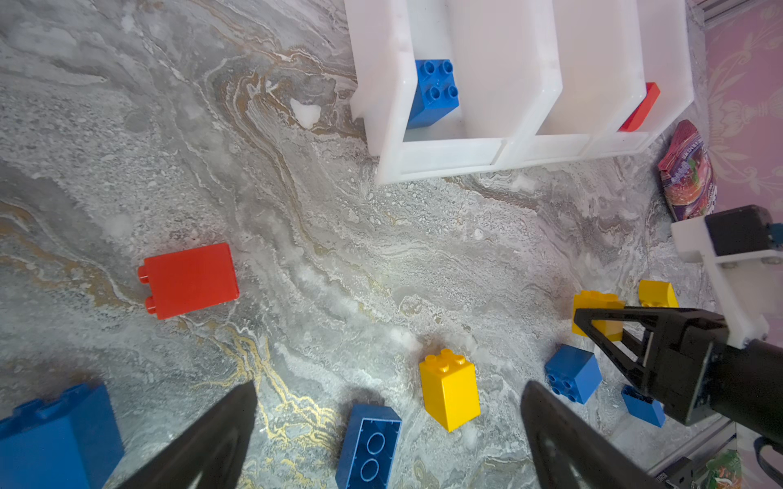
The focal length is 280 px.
tcp to the red lego at [191, 277] along the approach axis, how far
(Unit: inches) A rough figure will do. Number only. Answer: 3
Sideways and up-down adjustment to point the claw at the red lego at [191, 277], in inches? A rough figure will do. Number only. Positive means right and up. Answer: [-4, 0]
how far is the yellow lego at [450, 386] away from the gripper tips
(Unit: inches) A rough figure will do. Number only. Answer: 5
